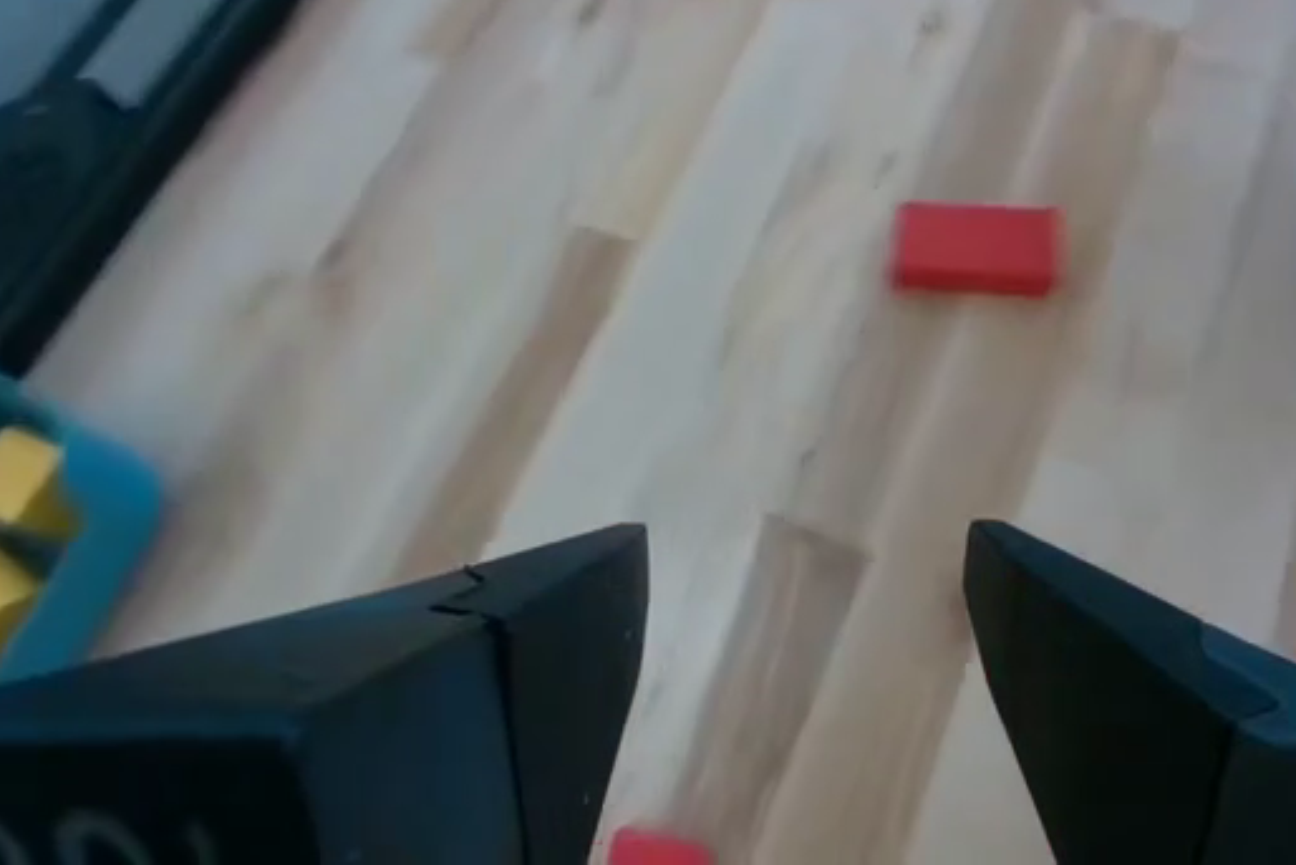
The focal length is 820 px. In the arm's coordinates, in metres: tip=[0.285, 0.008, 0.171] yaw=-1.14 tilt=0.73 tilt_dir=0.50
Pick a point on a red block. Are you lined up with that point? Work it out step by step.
Red block: at (972, 248)
Spot straight below the gripper: (800, 672)
Error right in the image ≈ 0.071 m
Error up in the image ≈ 0.154 m
Image right, in the arm's axes = (cos(yaw), sin(yaw)) = (cos(-1.14), sin(-1.14)) = (0.418, -0.909)
Image up, in the arm's axes = (-sin(yaw), cos(yaw)) = (0.909, 0.418)
Move = error right × image right + error up × image up = 0.071 × (0.418, -0.909) + 0.154 × (0.909, 0.418) = (0.170, 0.000) m
Target = tip + move = (0.285, 0.008) + (0.170, 0.000) = (0.455, 0.008) m
Distance to move = √(0.170² + 0.000²) = 0.170 m
Lined up (within 0.02 m)? 0.170 ≥ 0.02, so no
